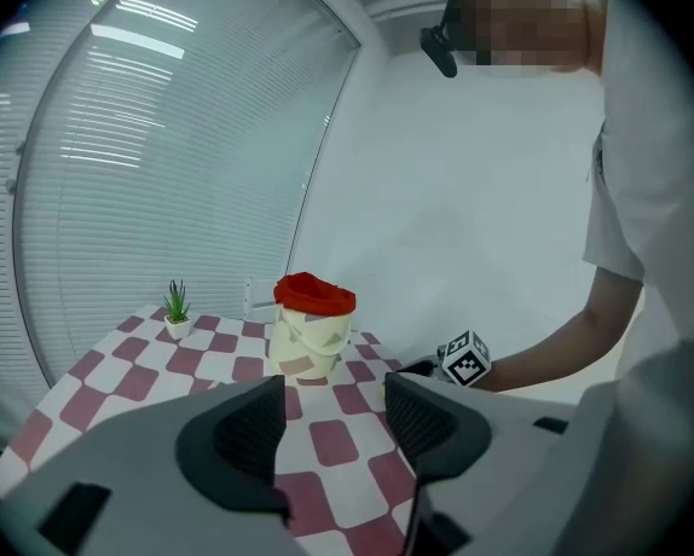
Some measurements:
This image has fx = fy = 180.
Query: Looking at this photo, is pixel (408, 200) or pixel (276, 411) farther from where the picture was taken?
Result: pixel (408, 200)
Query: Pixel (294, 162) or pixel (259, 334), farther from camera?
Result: pixel (294, 162)
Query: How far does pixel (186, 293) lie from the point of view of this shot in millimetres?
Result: 552
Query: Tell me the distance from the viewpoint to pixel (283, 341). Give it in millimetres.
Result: 356
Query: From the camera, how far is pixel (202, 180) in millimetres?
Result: 493
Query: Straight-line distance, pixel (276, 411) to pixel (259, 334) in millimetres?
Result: 472
